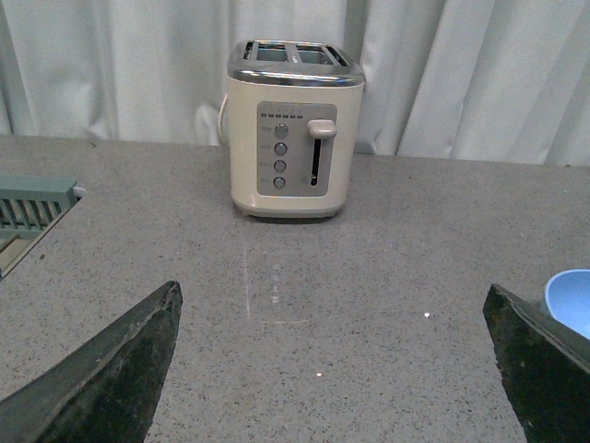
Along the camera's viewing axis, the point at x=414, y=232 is 492 millimeters out.
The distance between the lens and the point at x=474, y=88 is 639 millimeters.
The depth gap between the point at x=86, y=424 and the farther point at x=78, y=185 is 483 millimeters.
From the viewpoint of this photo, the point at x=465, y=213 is 543 millimeters away.
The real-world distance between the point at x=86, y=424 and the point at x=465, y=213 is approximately 563 millimeters.
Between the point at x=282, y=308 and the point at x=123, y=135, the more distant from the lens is the point at x=123, y=135.
